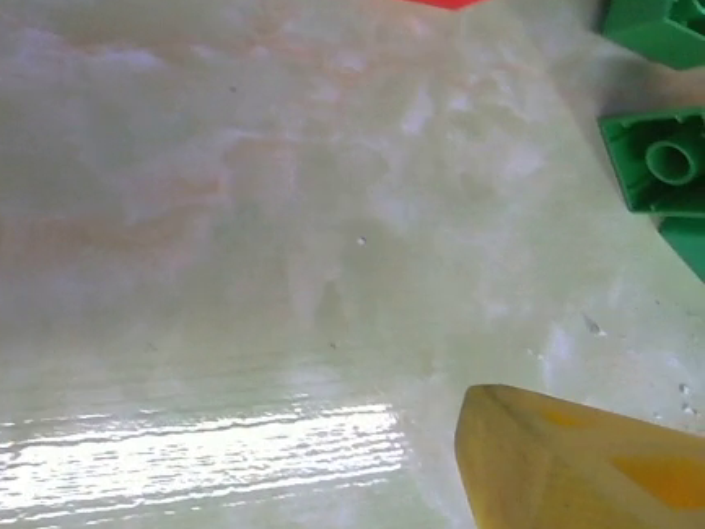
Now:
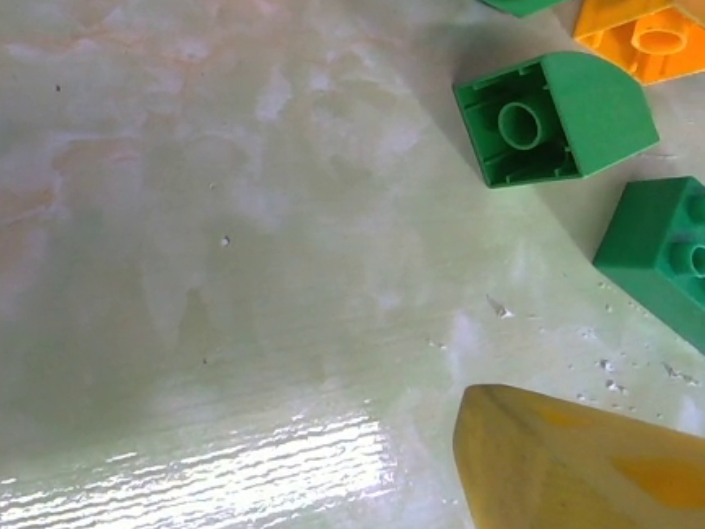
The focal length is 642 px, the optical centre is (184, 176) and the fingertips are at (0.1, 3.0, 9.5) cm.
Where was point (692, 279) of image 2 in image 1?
out of view
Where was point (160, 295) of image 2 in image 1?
[301, 283]
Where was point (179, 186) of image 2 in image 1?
[327, 187]
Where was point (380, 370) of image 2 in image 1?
[481, 370]
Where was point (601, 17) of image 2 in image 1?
out of view
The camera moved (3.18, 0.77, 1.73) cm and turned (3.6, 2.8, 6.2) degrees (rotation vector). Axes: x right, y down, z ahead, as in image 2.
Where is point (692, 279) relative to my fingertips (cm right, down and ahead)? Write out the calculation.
Same point in image 1: out of view, so can't triangulate
Depth ≈ 17.9 cm
Right of the camera ≈ 14.4 cm
Down from the camera ≈ 2.9 cm
Offset = (right, down, depth) - fingertips = (14.4, 2.9, 17.9) - (0.1, 3.0, 9.5) = (14.3, -0.1, 8.4) cm
If I closed now, would that point be between the fingertips? no
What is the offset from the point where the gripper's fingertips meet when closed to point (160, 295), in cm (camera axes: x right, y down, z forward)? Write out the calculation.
Same point in image 1: (301, 283)
Lens distortion: small
Without the rotation = (301, 283) rotated by (-3.6, -2.8, -6.2) degrees = (283, 312)
Disparity in x = 283 - 160 = 123 px
Pixels from centre = 283 - 184 = 99 px
Depth = (focal length × move right - pixels from centre × move ahead) / disparity = (642 × 3.18 - 99 × 1.73) / 123 = (2041.56 - 171.27) / 123 = 1870.29 / 123 = 15.2 cm
Right of the camera = (x - centre x) × depth / focal length = (160 - 184) × 15.2 / 642 = -0.6 cm
Down from the camera = (y - centre y) × depth / focal length = (295 - 176) × 15.2 / 642 = 2.8 cm
Offset = (right, down, depth) - fingertips = (-0.6, 2.8, 15.2) - (0.1, 3.0, 9.5) = (-0.7, -0.2, 5.7) cm
If I closed now, would that point be between the fingertips? no
